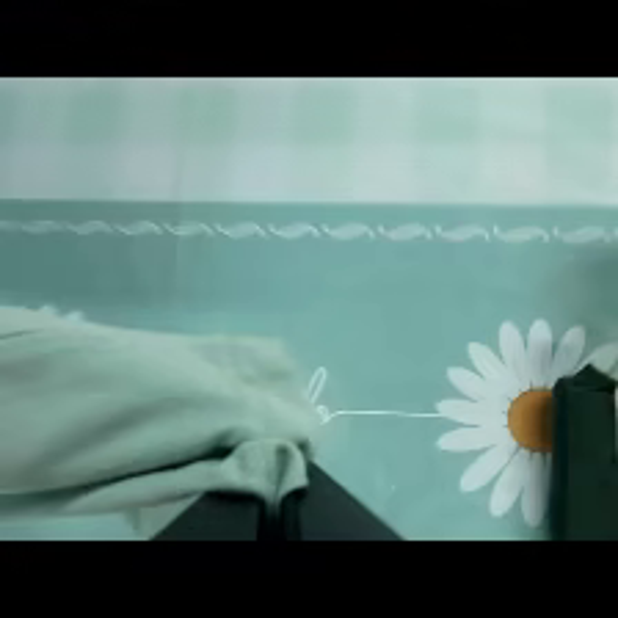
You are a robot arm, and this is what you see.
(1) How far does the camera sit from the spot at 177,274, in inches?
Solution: ~17.0 inches
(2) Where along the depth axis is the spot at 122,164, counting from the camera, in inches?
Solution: ~17.6 inches
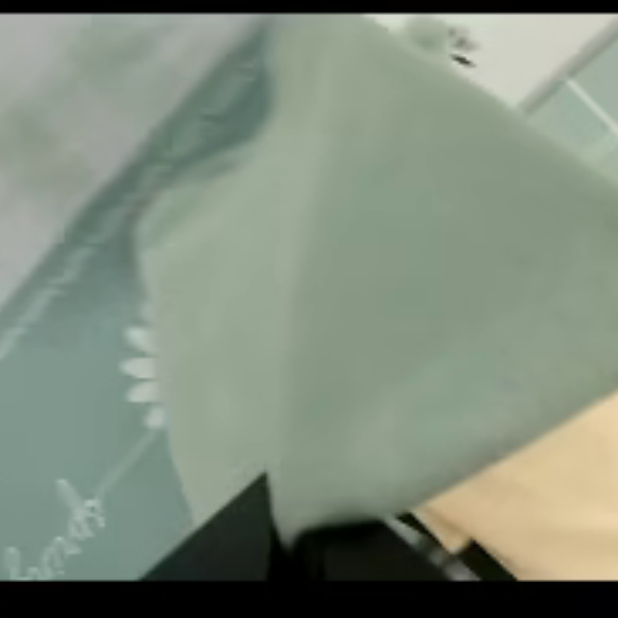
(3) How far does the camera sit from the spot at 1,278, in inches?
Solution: ~20.5 inches
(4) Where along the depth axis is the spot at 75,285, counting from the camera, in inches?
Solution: ~20.5 inches
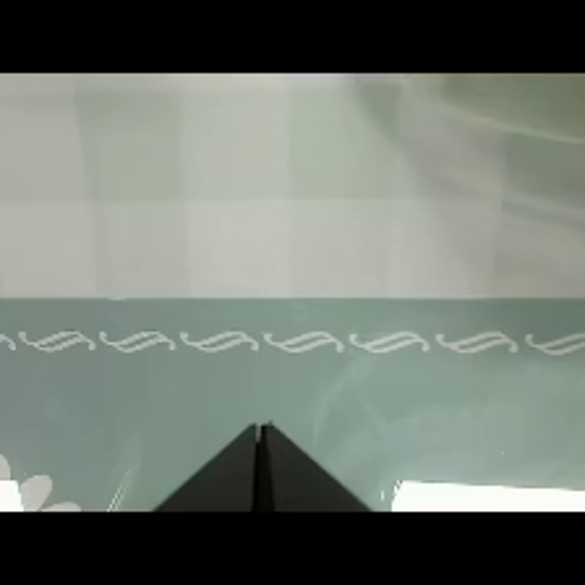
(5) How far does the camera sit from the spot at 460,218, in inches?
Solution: ~9.3 inches
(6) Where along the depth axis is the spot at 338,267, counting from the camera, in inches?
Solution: ~9.7 inches
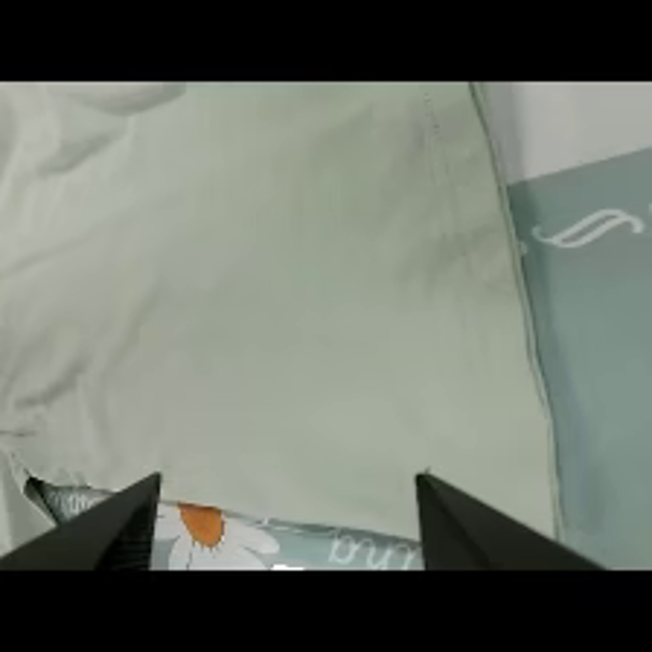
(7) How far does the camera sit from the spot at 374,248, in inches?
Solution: ~10.1 inches
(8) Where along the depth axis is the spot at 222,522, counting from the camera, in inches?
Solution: ~14.0 inches
